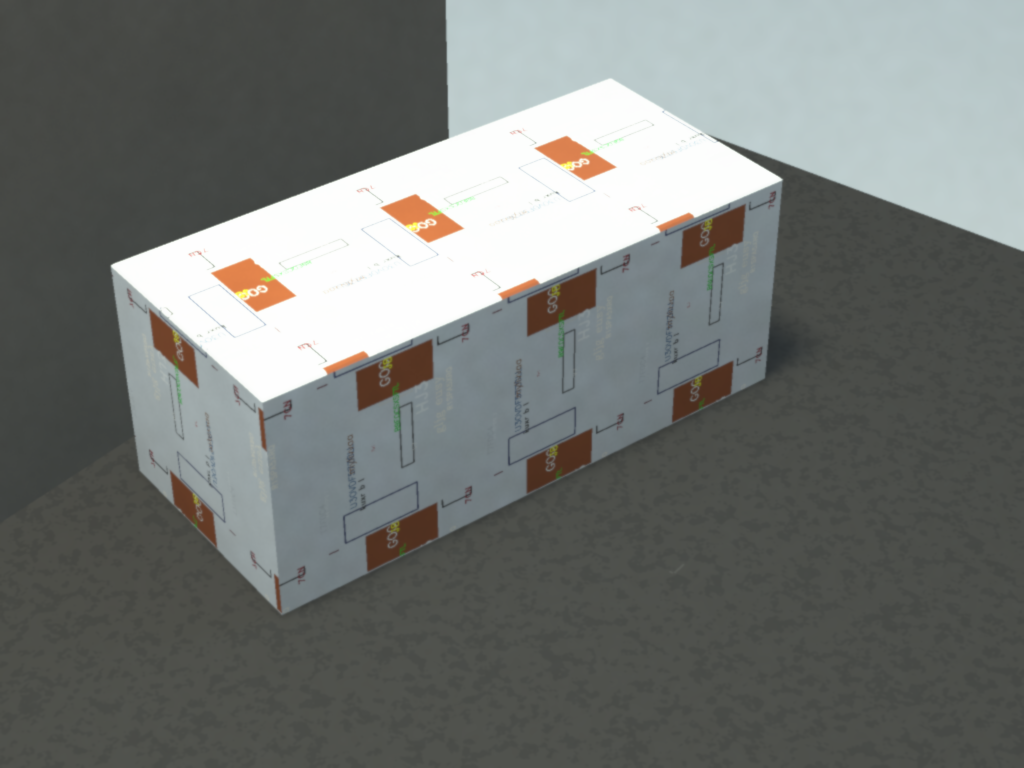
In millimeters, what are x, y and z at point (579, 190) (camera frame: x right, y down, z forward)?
(25, -73, 763)

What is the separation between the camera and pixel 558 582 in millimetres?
728

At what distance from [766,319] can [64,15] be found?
0.326 meters

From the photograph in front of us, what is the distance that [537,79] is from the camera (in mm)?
2656

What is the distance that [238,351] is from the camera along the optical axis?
0.680 metres

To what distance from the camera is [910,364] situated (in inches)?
32.88

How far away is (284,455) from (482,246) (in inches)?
4.43

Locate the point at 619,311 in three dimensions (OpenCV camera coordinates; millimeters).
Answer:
(40, -27, 748)

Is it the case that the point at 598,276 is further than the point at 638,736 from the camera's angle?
Yes

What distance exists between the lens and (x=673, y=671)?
2.270 ft

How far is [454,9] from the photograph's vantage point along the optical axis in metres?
2.822

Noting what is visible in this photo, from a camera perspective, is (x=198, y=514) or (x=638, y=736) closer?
(x=638, y=736)

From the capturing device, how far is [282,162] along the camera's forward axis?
1.020 metres

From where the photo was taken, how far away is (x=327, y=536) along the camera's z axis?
2.325 feet

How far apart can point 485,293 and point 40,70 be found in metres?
0.271

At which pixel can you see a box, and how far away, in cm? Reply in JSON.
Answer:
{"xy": [444, 333], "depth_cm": 69.6}

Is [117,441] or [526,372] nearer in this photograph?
[526,372]

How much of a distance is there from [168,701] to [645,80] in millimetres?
2056
